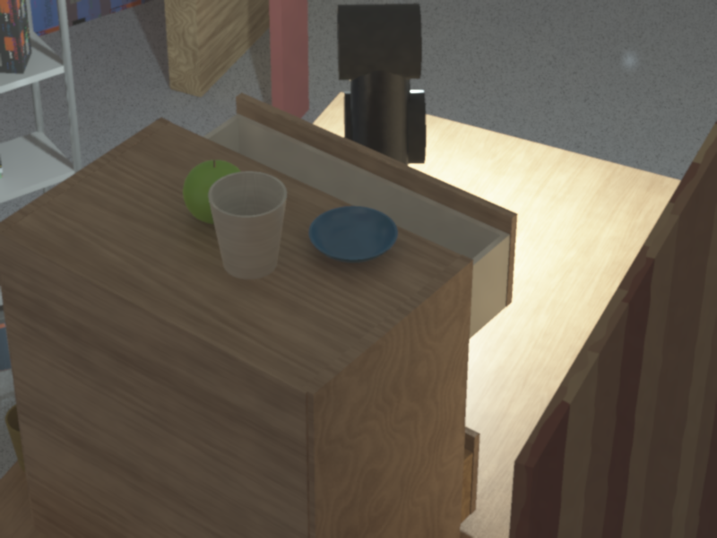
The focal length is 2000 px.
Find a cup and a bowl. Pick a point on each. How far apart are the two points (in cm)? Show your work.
Cup: pixel (248, 221), depth ≈ 219.9 cm
Bowl: pixel (353, 233), depth ≈ 232.6 cm
Offset across the image ≈ 11.5 cm
Depth offset = 232.6 - 219.9 = 12.7 cm
Total distance = sqrt(offset across the image^2 + depth offset^2) = sqrt(11.5^2 + 12.7^2) = 17.1 cm
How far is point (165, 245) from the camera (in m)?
2.31
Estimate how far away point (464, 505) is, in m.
2.61
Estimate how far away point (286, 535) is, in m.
2.27
